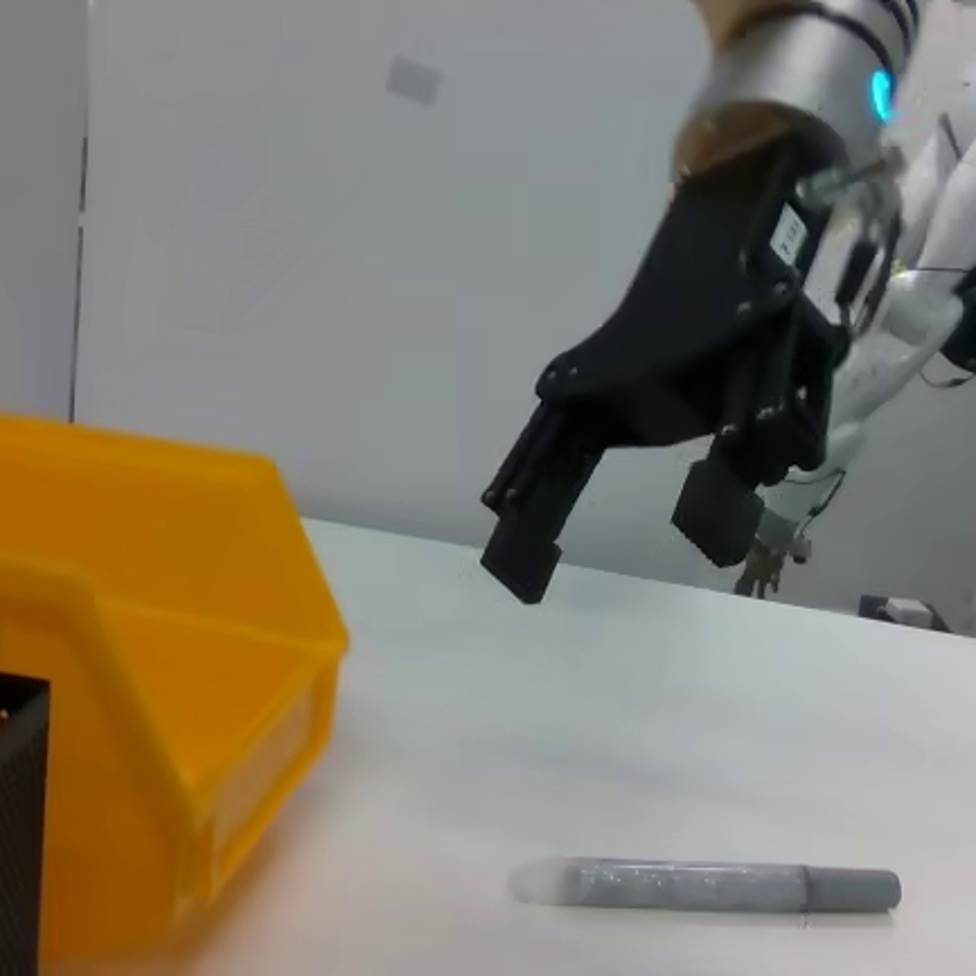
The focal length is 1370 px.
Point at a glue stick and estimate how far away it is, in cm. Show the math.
Position in the image: (708, 882)
Endpoints: (510, 880), (900, 892)
Span in the image = sqrt((900 - 510)**2 + (892 - 880)**2) = 390 px
Real span ~ 12.8 cm
Depth = focal length * real span / span in the image = 1370 * 12.8 / 390 = 45.0 cm
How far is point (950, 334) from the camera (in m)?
1.795
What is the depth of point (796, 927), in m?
0.443
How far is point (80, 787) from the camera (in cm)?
36.1
